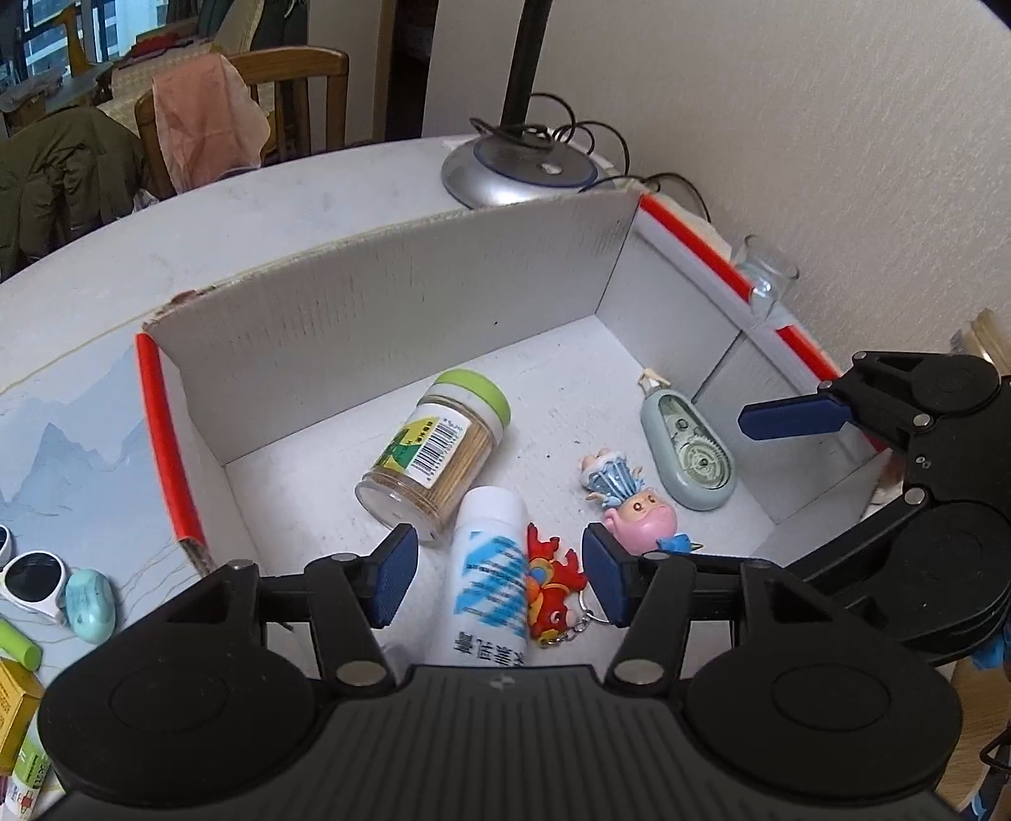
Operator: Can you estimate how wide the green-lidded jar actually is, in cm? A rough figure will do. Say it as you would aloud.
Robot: Four centimetres.
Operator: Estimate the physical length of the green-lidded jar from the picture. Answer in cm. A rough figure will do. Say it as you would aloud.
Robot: Nine centimetres.
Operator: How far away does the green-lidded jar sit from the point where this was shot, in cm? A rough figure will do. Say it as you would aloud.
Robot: Twenty centimetres.
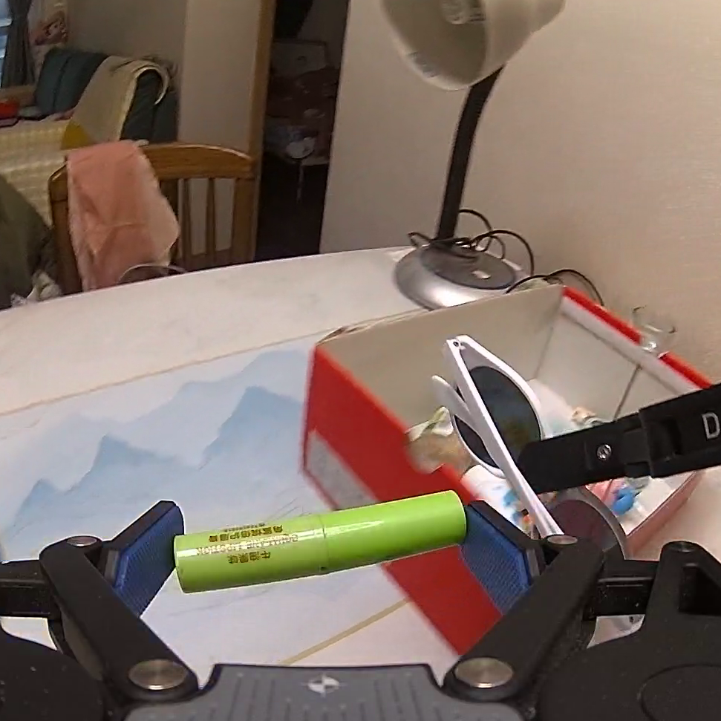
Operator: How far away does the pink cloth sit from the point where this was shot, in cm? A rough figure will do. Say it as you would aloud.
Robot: One hundred seven centimetres.
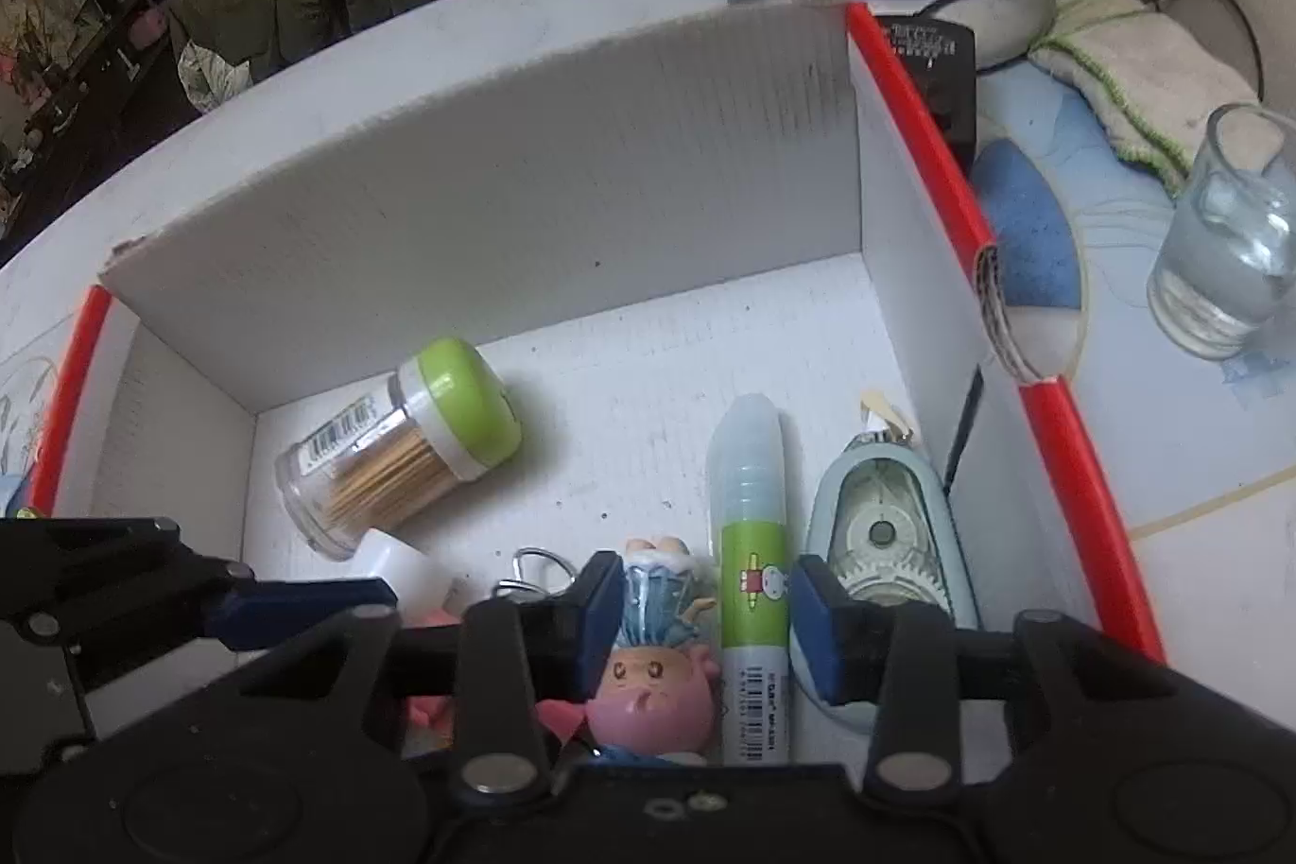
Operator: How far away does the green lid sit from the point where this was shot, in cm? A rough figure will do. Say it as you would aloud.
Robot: Twenty-one centimetres.
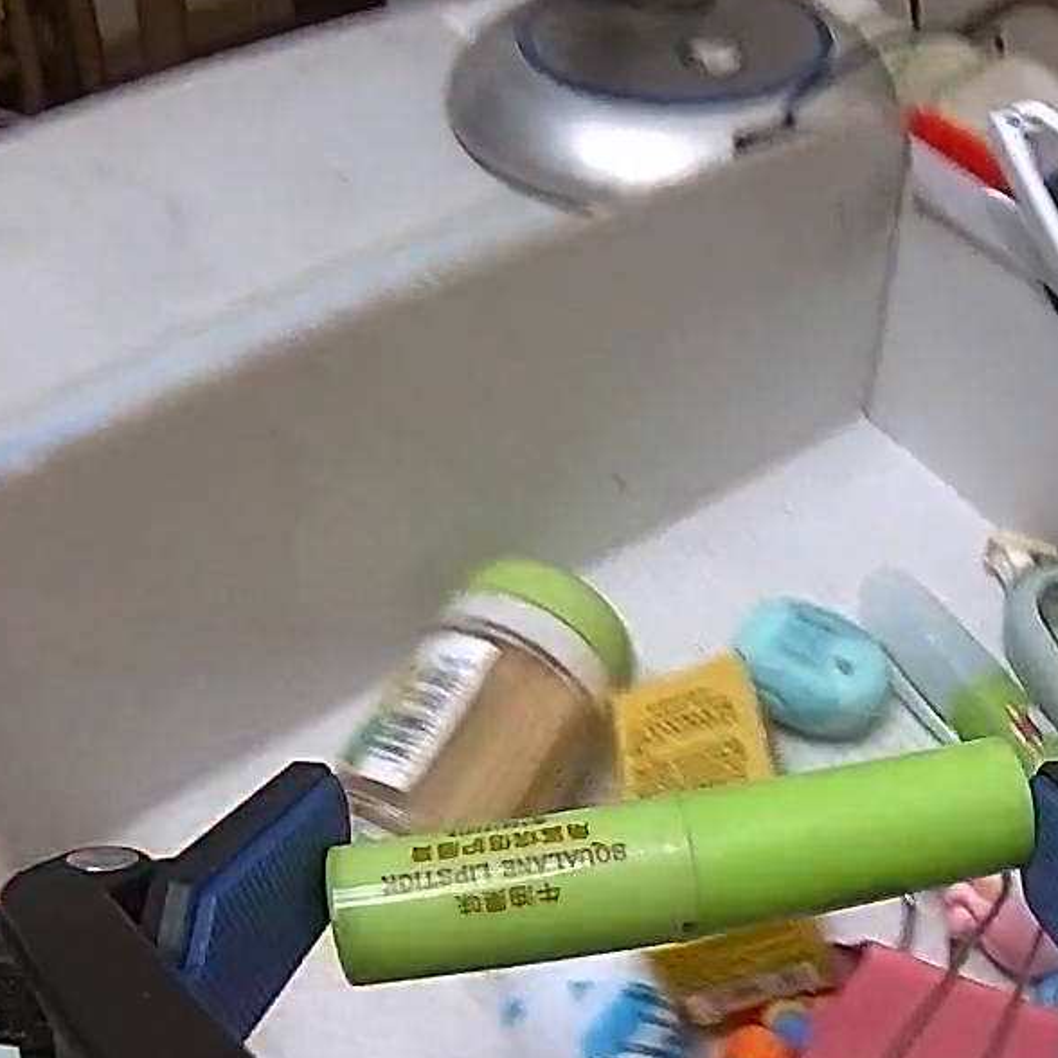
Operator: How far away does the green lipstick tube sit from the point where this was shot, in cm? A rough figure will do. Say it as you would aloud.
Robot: Thirteen centimetres.
